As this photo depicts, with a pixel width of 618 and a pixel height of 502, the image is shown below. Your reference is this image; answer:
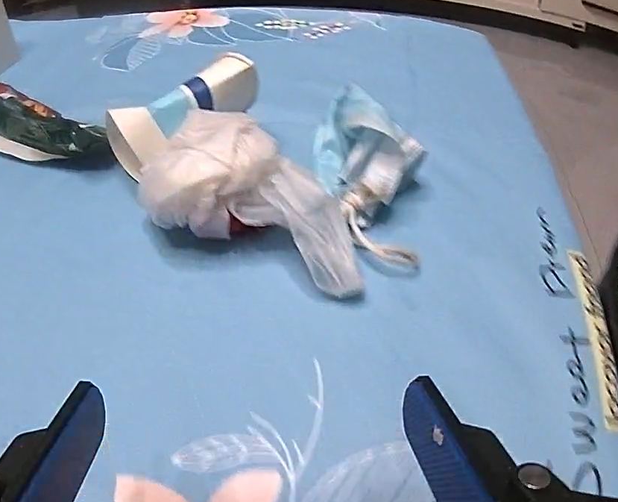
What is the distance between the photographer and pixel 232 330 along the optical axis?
0.684ft

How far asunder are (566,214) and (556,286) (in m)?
0.067

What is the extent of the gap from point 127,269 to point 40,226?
0.079 meters

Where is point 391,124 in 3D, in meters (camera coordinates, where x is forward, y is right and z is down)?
(0.244, 0.046, -0.069)

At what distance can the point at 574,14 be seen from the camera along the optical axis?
4.913 ft

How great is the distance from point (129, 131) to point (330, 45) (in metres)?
0.259

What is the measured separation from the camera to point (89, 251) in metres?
0.240

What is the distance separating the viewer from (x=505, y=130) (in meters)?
0.328

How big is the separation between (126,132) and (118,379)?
0.444 ft

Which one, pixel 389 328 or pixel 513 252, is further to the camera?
pixel 513 252

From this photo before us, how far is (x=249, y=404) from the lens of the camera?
7.24 inches

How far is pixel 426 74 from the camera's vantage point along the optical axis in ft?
1.257

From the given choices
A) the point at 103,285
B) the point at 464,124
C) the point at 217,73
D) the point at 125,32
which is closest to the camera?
the point at 103,285

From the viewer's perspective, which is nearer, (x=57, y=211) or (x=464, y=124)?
(x=57, y=211)

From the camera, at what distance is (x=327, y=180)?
256 mm

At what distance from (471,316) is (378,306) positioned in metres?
0.047

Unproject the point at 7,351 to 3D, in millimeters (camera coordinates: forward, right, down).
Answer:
(194, -152, 51)

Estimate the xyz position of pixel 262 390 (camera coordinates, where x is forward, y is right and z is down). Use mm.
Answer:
(189, -19, 59)

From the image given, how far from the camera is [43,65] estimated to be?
43.0 centimetres

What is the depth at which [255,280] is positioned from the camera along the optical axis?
0.229m

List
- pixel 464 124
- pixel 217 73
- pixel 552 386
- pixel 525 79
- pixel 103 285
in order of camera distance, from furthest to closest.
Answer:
1. pixel 525 79
2. pixel 464 124
3. pixel 217 73
4. pixel 103 285
5. pixel 552 386

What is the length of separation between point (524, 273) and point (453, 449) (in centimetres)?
17.5
